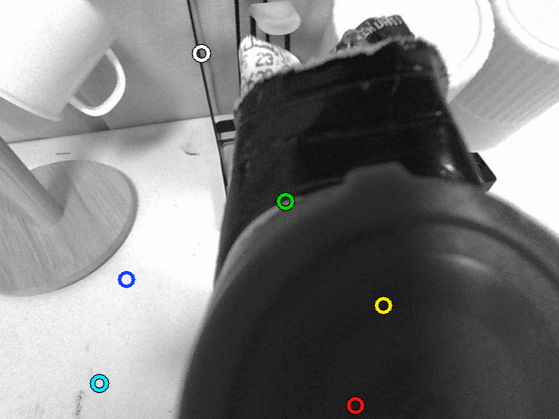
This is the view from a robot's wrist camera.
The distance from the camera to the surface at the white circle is 29.2 centimeters.
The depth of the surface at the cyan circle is 20.8 centimeters.
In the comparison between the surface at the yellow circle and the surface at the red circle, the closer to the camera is the surface at the red circle.
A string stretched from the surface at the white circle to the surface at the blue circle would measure 19.3 centimeters.
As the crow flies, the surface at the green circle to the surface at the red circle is 4.4 centimeters.
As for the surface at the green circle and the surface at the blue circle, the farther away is the surface at the blue circle.
